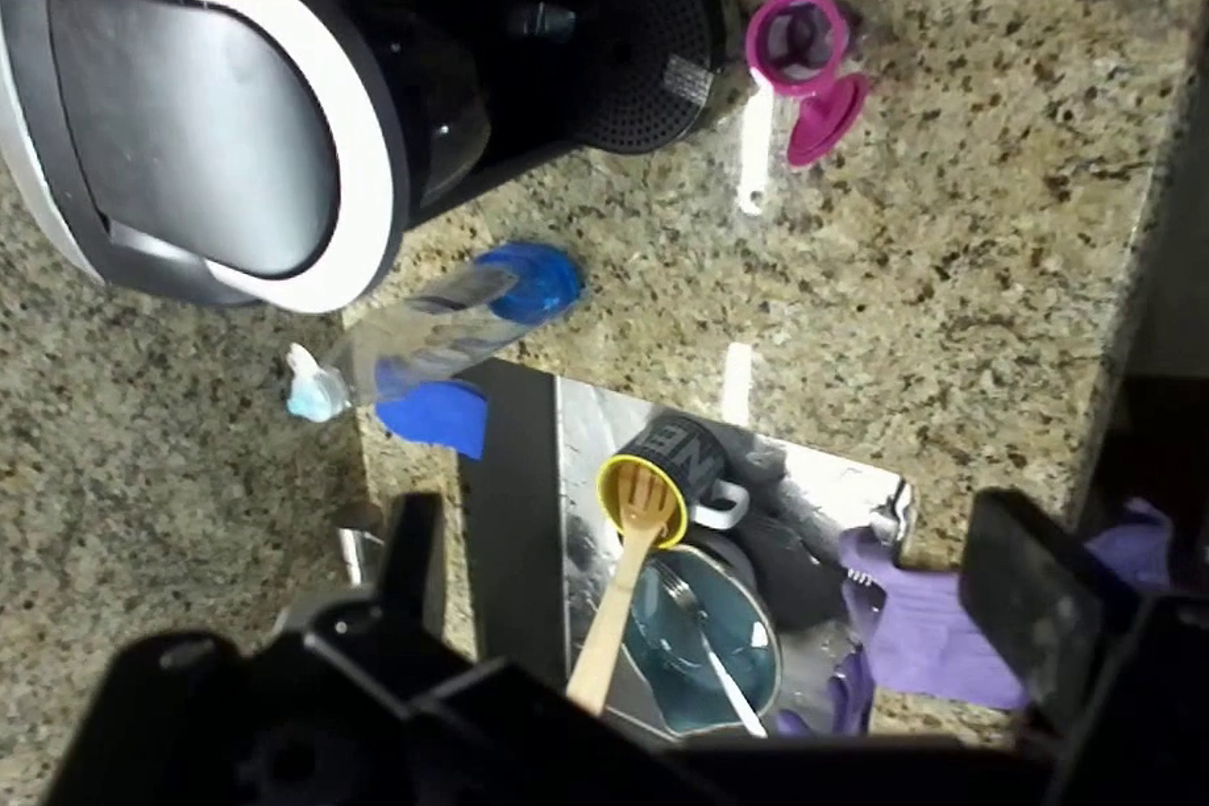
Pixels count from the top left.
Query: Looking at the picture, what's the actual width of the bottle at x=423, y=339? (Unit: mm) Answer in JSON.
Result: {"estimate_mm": 59}
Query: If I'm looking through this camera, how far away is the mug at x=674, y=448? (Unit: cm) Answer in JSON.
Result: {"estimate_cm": 87}
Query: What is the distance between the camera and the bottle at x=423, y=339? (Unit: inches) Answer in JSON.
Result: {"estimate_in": 25}
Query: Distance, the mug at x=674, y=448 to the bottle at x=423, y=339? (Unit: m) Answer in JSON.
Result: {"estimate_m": 0.31}
